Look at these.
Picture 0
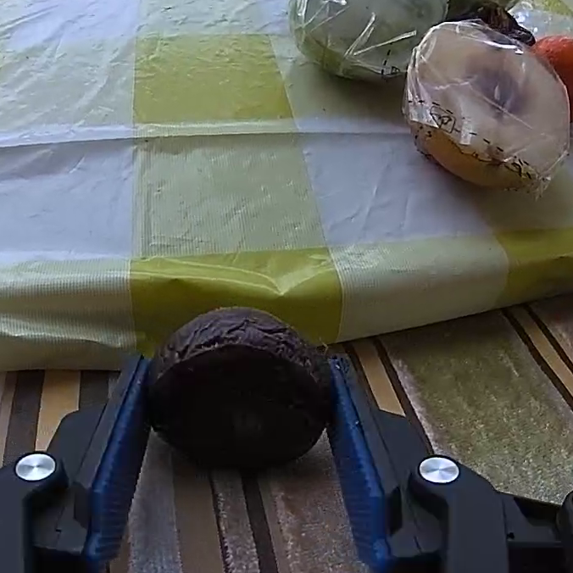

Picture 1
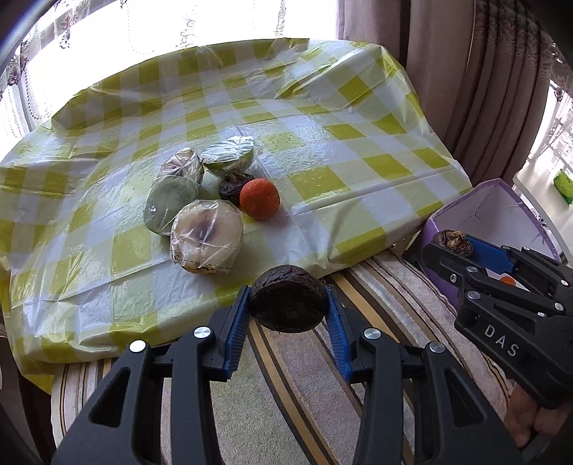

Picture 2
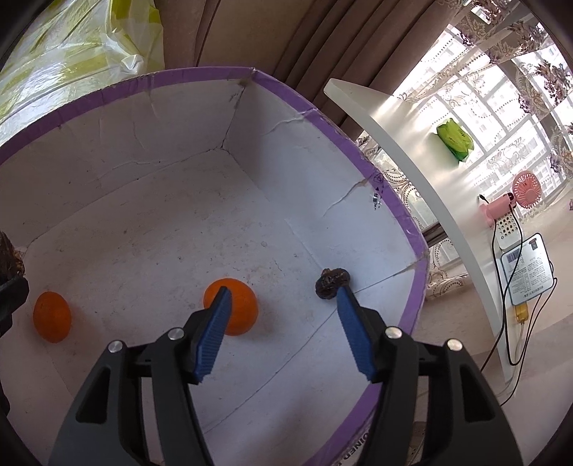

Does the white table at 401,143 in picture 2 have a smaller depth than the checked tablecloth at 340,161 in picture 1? Yes.
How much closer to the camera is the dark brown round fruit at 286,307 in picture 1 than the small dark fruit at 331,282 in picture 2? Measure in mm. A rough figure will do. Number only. 106
